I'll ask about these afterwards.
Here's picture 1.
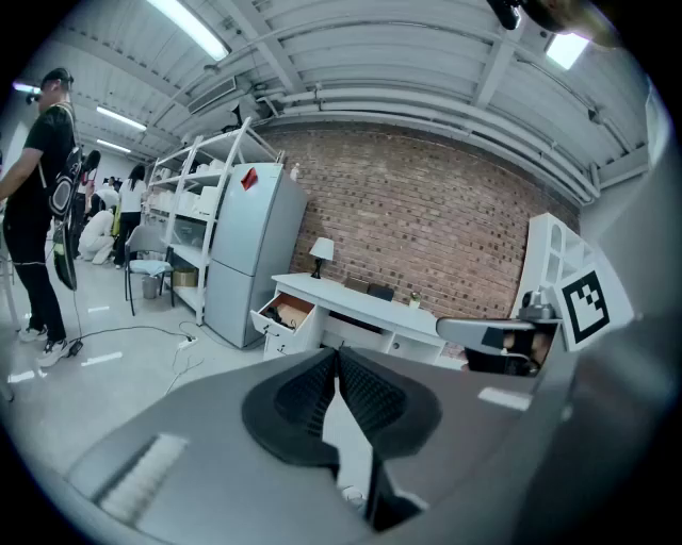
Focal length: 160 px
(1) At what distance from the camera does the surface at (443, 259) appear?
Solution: 1.34 metres.
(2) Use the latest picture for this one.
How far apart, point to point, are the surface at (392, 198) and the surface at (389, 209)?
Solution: 0.11 metres.
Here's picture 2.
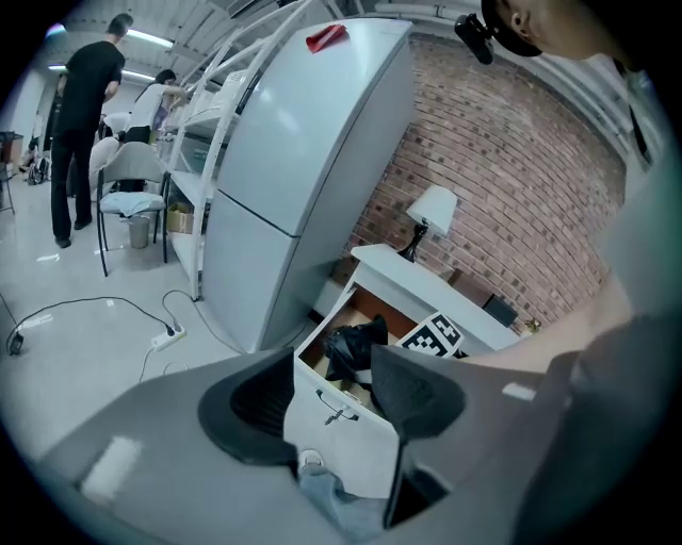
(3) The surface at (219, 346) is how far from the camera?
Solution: 0.68 metres.
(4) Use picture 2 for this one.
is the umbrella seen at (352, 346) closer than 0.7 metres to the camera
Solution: Yes.
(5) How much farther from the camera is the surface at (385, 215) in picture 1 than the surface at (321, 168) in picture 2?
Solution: 1.08 metres.
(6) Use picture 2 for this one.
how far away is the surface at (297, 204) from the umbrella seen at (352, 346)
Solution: 0.38 metres.
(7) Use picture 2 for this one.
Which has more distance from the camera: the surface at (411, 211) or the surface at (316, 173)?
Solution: The surface at (411, 211).
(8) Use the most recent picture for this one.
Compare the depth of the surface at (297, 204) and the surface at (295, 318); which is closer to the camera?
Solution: The surface at (297, 204).
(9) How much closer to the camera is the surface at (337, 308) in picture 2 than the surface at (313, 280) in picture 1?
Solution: 0.91 metres.
